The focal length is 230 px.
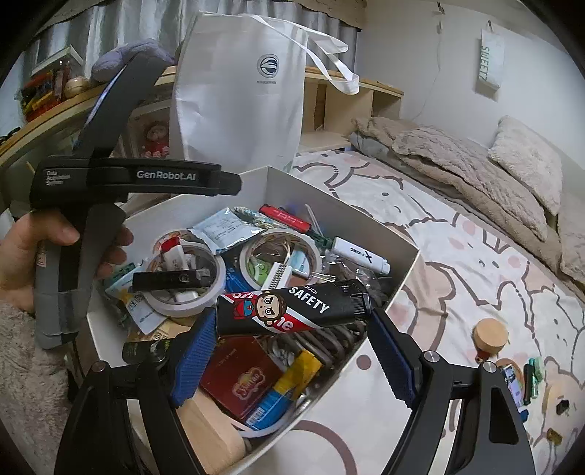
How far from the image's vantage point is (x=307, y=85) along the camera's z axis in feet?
2.609

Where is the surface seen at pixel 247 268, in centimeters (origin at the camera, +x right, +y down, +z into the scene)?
(-5.1, 1.9, 24.1)

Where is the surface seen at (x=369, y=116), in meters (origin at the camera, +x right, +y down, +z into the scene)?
(0.316, -0.572, 0.796)

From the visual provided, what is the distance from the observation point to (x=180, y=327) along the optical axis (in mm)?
175

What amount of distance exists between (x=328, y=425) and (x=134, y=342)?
20.7cm

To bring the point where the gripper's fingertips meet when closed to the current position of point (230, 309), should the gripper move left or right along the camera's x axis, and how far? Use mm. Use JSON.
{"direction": "left", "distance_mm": 34}

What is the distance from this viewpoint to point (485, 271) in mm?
362

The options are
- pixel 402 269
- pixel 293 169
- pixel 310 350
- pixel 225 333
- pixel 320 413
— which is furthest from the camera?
pixel 293 169

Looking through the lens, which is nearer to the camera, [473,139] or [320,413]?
[320,413]

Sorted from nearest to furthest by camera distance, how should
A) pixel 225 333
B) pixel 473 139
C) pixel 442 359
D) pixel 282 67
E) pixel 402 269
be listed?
pixel 442 359 < pixel 225 333 < pixel 402 269 < pixel 282 67 < pixel 473 139

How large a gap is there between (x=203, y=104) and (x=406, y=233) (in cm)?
43.5

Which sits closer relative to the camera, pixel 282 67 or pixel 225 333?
pixel 225 333

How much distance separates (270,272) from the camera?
220mm

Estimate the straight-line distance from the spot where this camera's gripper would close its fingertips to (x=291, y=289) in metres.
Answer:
0.022

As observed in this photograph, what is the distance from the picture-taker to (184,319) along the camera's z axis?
182mm

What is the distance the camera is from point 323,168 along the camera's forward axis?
0.625 meters

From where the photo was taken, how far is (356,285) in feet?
0.384

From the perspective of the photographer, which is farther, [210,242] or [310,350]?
[210,242]

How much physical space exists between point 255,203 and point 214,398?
11.78 inches

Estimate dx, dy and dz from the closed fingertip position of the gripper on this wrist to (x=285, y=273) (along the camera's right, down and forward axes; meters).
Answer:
(-0.010, -0.015, 0.092)

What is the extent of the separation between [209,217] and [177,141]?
0.128 m

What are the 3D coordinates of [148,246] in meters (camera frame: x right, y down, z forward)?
(-0.187, -0.006, 0.247)

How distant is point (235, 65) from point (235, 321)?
13.26 inches

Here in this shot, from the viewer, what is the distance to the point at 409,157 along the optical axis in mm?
662

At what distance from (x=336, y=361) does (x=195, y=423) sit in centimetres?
12.1

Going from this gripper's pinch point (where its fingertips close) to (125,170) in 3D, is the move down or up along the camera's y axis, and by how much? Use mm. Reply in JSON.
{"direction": "up", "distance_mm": 80}

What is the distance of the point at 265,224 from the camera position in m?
0.279
